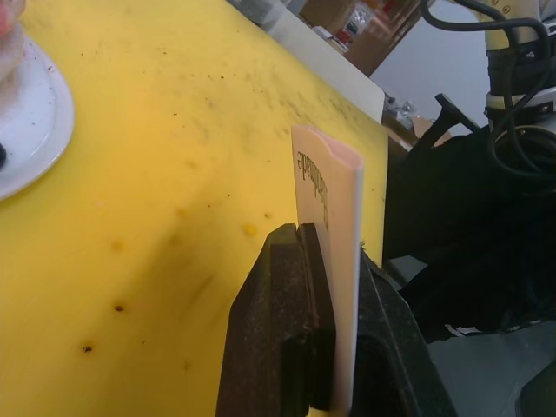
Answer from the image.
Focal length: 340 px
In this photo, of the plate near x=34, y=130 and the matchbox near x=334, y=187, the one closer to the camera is the matchbox.
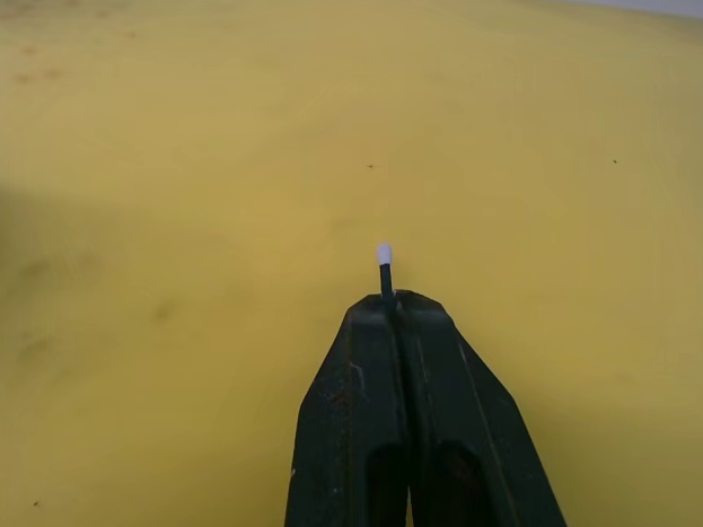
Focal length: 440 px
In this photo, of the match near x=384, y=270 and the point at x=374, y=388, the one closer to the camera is the point at x=374, y=388.
